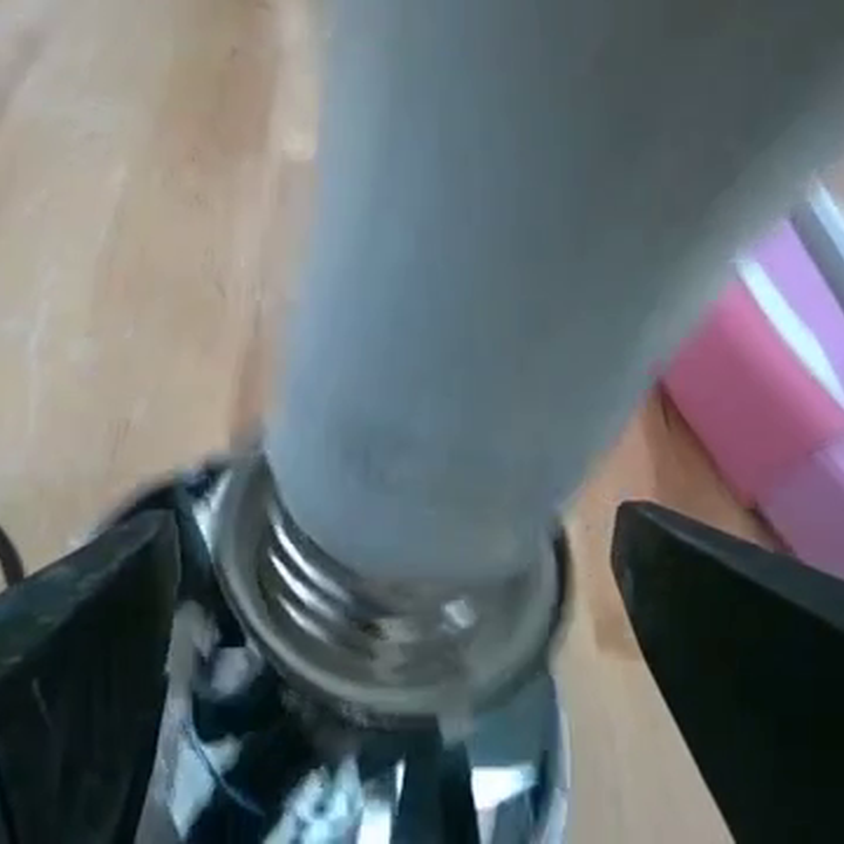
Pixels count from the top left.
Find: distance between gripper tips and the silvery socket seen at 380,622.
11 mm
